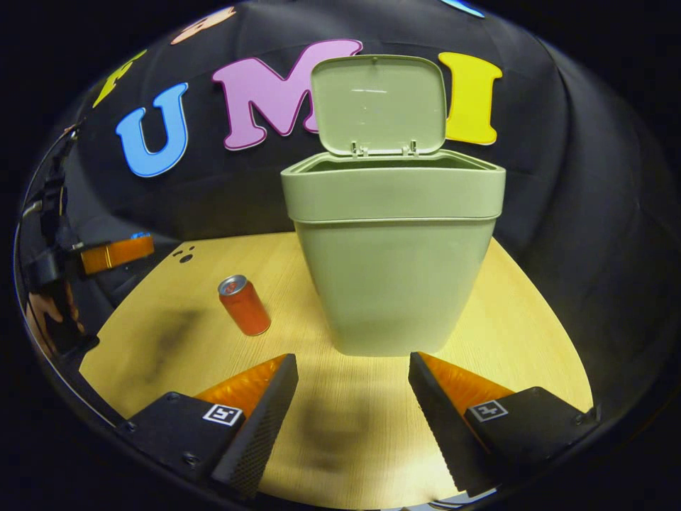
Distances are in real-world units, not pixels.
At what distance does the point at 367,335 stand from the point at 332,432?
156mm

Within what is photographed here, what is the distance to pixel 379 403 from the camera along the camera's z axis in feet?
0.761

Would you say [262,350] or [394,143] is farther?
[262,350]

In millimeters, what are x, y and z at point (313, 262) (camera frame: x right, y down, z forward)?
(-24, 8, 209)

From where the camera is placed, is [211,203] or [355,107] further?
[211,203]

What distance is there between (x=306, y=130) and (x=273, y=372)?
20.35 inches

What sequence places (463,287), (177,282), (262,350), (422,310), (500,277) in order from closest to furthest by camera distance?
(463,287) < (422,310) < (262,350) < (500,277) < (177,282)

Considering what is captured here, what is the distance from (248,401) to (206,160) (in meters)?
0.641

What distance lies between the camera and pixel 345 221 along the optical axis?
0.167 meters

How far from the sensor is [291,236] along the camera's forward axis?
0.696 metres

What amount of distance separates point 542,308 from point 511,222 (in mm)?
375

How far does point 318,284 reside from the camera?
0.227 meters

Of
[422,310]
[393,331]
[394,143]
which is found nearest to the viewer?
[422,310]

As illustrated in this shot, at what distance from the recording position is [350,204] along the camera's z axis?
15.9 centimetres

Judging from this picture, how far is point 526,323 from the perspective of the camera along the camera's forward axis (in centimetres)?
27.8

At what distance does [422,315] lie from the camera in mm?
228

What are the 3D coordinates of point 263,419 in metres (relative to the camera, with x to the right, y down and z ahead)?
(-0.034, 0.079, 0.069)

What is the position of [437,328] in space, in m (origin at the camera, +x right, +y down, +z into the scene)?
(0.114, 0.098, 0.241)

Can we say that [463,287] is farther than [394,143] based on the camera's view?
No

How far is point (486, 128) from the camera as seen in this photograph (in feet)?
1.233

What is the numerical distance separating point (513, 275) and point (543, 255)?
30.3 cm

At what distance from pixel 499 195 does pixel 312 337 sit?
340 millimetres

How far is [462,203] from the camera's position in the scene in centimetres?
14.6
